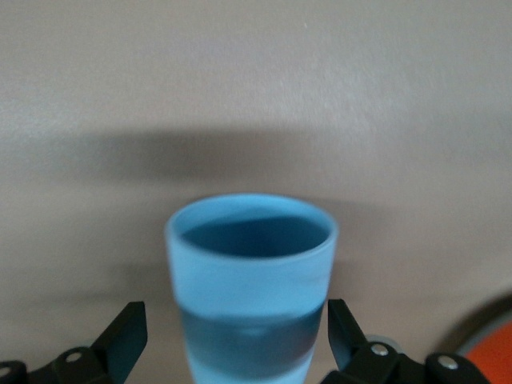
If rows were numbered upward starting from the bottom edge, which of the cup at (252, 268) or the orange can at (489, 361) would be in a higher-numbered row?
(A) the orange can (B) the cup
(B)
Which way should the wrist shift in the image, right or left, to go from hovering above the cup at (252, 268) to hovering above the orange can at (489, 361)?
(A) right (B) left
(A)
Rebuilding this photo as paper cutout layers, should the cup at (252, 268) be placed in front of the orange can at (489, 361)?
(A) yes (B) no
(A)
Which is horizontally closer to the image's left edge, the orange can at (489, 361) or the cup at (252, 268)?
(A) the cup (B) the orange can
(A)
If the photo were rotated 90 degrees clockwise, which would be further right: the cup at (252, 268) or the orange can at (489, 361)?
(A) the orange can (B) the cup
(B)
